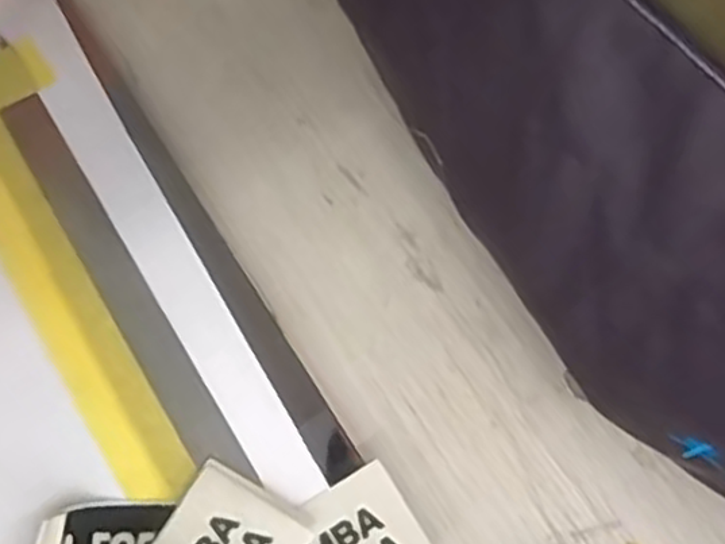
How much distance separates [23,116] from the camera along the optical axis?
0.328 meters

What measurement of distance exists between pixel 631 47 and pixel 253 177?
16.4 centimetres

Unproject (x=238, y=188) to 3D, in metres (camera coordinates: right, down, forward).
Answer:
(-0.049, -0.033, 0.338)

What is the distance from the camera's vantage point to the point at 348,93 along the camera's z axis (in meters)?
0.356

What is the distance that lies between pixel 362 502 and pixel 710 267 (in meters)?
0.130

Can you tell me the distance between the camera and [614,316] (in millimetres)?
250

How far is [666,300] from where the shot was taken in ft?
0.772

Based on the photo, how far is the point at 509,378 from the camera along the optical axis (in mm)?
316

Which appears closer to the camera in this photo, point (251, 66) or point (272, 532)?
point (272, 532)

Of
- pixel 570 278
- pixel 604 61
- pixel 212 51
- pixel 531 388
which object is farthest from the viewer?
pixel 212 51

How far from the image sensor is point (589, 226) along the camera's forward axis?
0.809 ft

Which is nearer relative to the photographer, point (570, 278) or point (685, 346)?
point (685, 346)

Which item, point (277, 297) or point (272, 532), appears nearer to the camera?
point (272, 532)

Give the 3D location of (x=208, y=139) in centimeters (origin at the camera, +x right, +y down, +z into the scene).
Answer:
(-6.2, -5.3, 34.6)

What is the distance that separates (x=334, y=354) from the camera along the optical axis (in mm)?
316

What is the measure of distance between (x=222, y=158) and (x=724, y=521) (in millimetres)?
227

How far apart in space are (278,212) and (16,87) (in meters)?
0.111

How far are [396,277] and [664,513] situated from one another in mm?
125

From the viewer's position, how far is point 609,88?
228mm

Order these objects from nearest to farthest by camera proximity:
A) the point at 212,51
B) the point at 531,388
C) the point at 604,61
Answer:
the point at 604,61
the point at 531,388
the point at 212,51

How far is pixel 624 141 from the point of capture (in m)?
0.231

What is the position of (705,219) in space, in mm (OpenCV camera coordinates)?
(86, -13, 221)

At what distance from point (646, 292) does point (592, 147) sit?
0.042 metres
